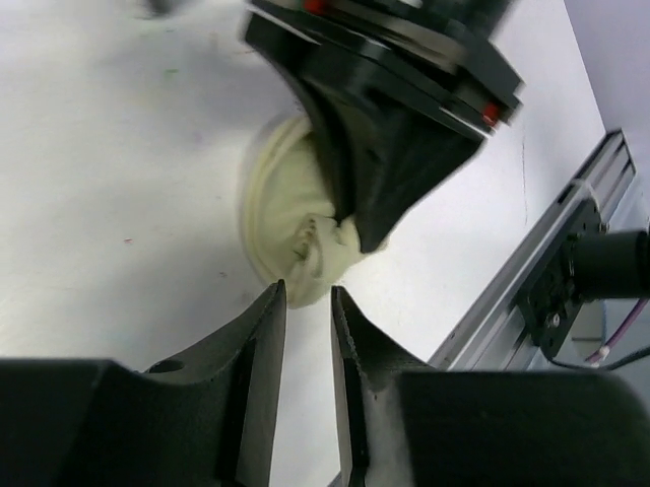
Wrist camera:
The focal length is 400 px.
From where the camera sits, does the spot at pixel [512, 344] lie nearer than the spot at pixel [512, 75]?

No

If I'm looking through this camera, how far away is the spot at pixel [319, 317]? (Unit: centimeters) Digits only.

10.7

Need the closer of the spot at pixel [481, 316] and the spot at pixel [316, 205] to the camera.

spot at pixel [316, 205]

